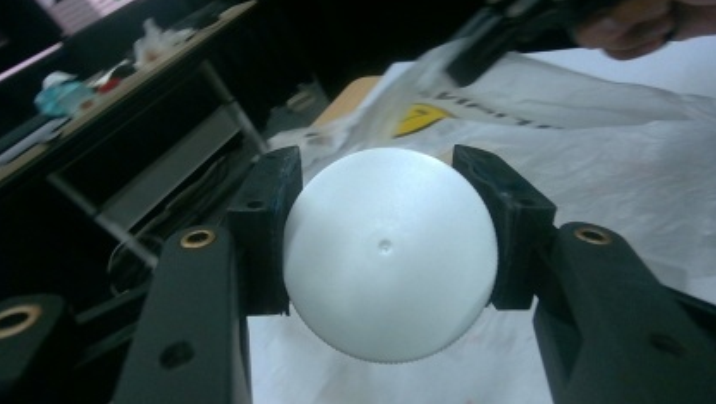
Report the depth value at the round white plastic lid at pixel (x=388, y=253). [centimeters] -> 7.7 cm
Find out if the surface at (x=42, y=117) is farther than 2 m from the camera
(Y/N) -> N
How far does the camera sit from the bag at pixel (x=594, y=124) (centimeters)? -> 37.6 cm
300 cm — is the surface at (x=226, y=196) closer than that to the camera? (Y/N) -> Y
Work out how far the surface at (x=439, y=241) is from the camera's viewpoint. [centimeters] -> 7.8 cm
